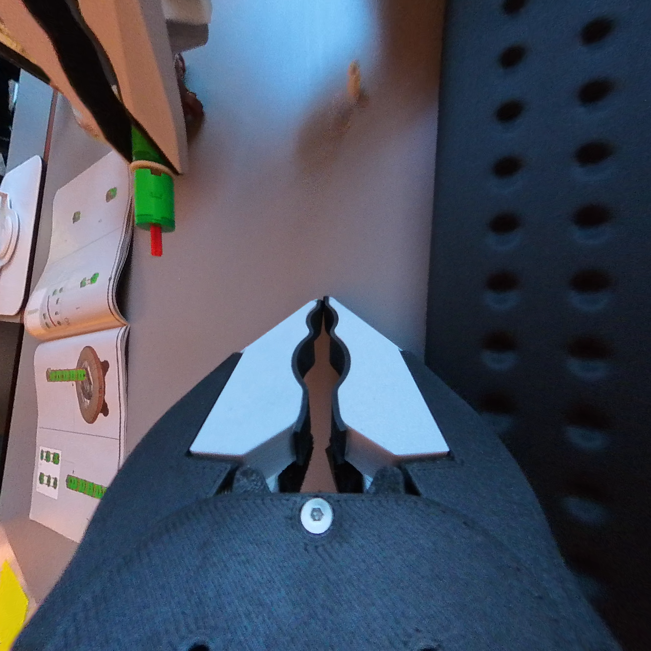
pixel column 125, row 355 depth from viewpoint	244 millimetres
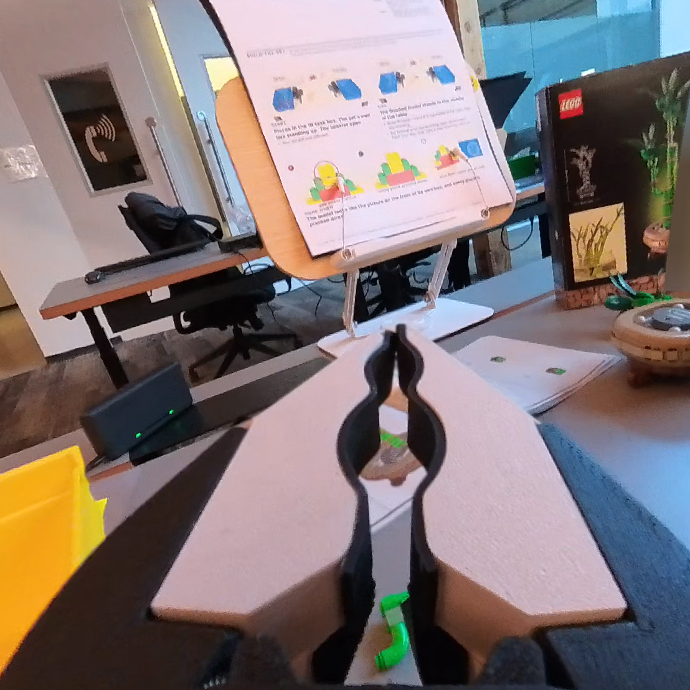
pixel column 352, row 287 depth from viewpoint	643 millimetres
